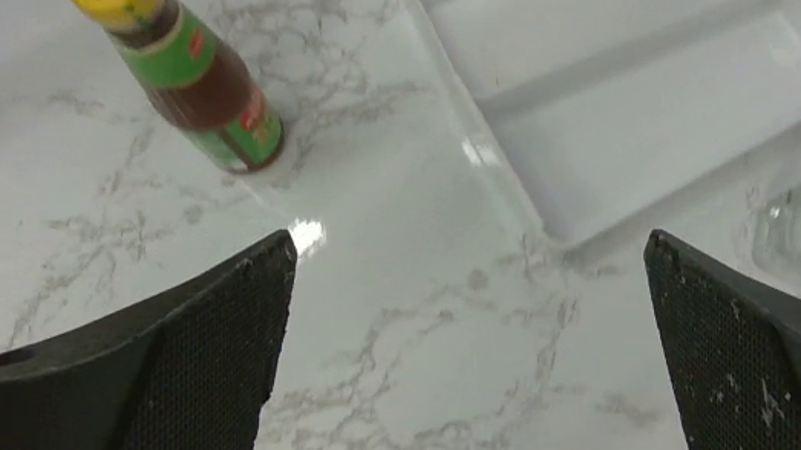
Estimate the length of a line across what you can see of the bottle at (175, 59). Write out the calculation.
Physical size ~ 4.3 cm
Endpoints: (144, 89), (209, 28)
Size in the image = sqrt((209 - 144)**2 + (89 - 28)**2) = 89 px
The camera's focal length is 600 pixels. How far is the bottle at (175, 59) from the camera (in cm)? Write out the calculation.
Distance = focal length * physical size / size in the image = 600 * 4.3 / 89 = 29.0 cm
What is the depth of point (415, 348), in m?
0.378
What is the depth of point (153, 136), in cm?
41.3
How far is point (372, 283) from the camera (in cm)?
38.9
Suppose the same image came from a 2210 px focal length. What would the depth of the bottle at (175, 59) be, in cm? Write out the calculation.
Distance = focal length * physical size / size in the image = 2210 * 4.3 / 89 = 106.8 cm
